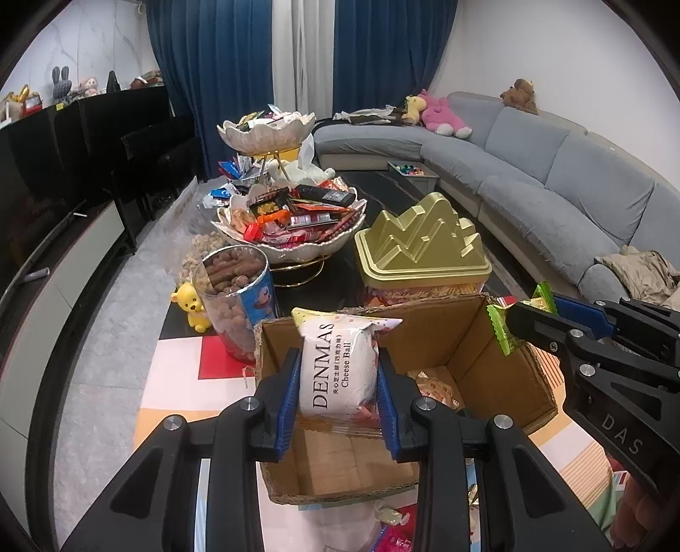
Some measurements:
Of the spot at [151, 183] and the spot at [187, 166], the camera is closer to the spot at [151, 183].
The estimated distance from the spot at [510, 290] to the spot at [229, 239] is 118.5 centimetres.
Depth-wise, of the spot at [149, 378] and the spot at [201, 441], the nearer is the spot at [201, 441].
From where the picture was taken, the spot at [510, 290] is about 103.5 centimetres away.
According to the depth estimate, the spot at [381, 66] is 179.6 centimetres from the camera.
